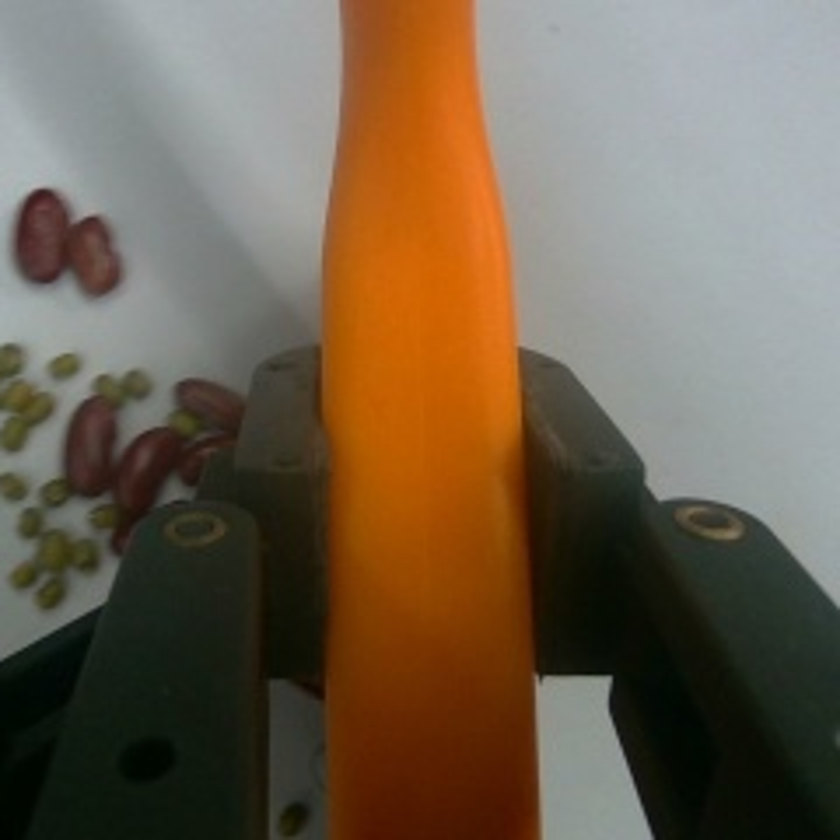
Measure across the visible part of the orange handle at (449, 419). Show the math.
Actual size ≈ 1.8 cm
Edge pixels: (325, 423), (518, 417)
Apparent size = √((518 − 325)² + (423 − 417)²) = 193 px
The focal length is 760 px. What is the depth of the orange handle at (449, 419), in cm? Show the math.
Distance = focal length × actual size ÷ apparent size = 760 × 1.8 ÷ 193 = 7.1 cm
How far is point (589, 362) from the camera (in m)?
0.159
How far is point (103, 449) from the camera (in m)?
0.126
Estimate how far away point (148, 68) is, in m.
0.140
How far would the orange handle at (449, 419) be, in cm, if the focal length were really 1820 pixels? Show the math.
Distance = focal length × actual size ÷ apparent size = 1820 × 1.8 ÷ 193 = 17.0 cm
